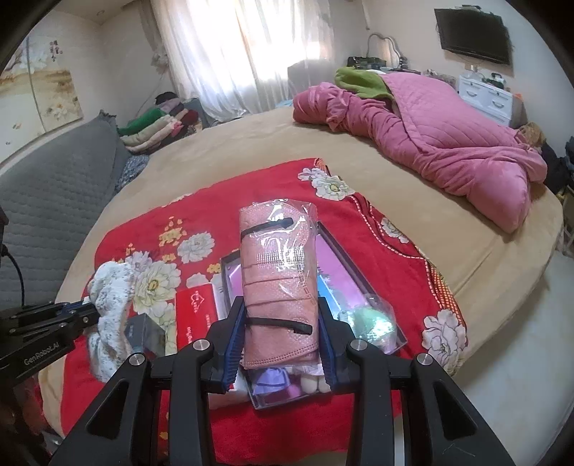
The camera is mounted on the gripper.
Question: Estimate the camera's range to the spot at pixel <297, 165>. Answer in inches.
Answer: 27.8 in

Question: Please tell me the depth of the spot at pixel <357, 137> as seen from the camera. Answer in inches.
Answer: 33.7 in

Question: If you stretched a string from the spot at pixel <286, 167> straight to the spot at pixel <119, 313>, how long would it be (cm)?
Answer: 67.8 cm

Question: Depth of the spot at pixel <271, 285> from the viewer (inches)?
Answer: 4.2 in

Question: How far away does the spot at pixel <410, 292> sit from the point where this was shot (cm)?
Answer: 32.8 cm

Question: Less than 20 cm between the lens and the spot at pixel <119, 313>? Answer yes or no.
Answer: yes

